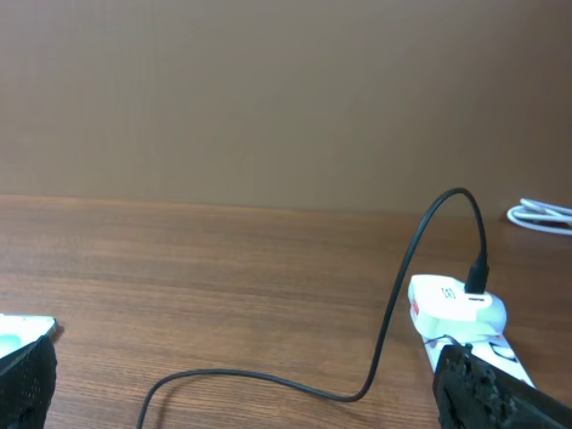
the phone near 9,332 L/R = left
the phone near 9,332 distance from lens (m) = 0.366
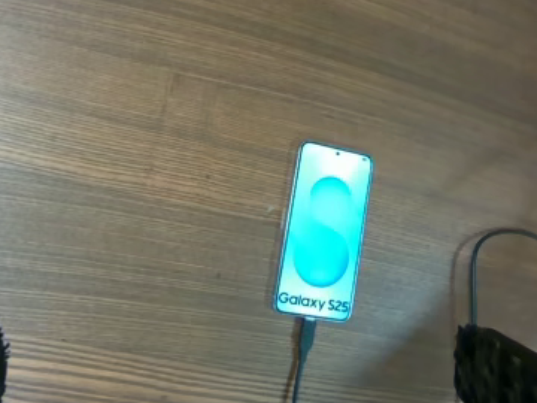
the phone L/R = right
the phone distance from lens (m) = 0.412
